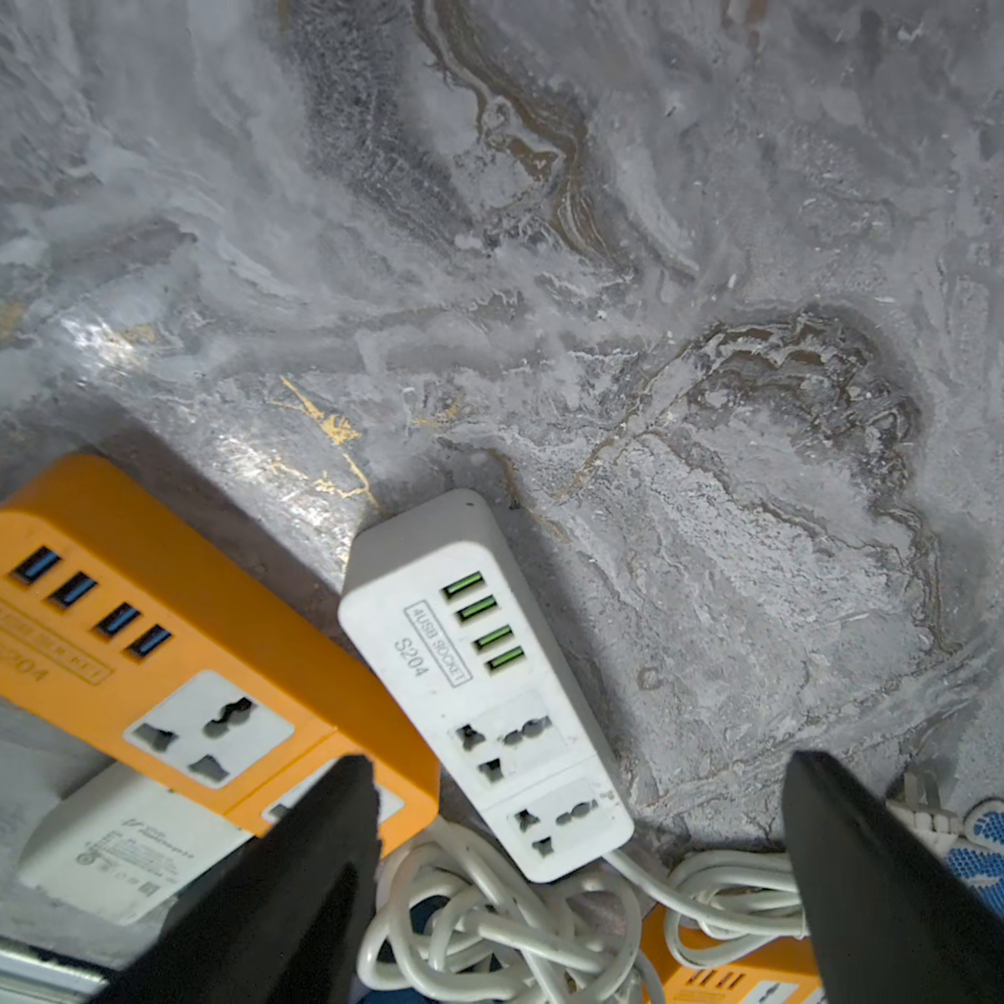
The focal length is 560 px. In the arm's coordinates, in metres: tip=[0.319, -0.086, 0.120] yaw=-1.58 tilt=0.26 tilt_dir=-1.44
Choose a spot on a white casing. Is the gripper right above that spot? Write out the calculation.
White casing: at (540, 776)
Spot straight below the gripper: (503, 489)
Error right in the picture ≈ 0.005 m
Error up in the picture ≈ -0.102 m
Picture right, in the arm's axes = (cos(yaw), sin(yaw)) = (cos(-1.58), sin(-1.58)) = (-0.009, -1.000)
Picture up, in the arm's axes = (-sin(yaw), cos(yaw)) = (1.000, -0.009)
Move = error right · picture right + error up · picture up = 0.005 · (-0.009, -1.000) + (-0.102) · (1.000, -0.009) = (-0.102, -0.004) m
Target = tip + move = (0.319, -0.086) + (-0.102, -0.004) = (0.217, -0.090) m
Distance to move = √((-0.102)² + (-0.004)²) = 0.102 m
Lined up (within 0.02 m)? 0.102 ≥ 0.02, so no
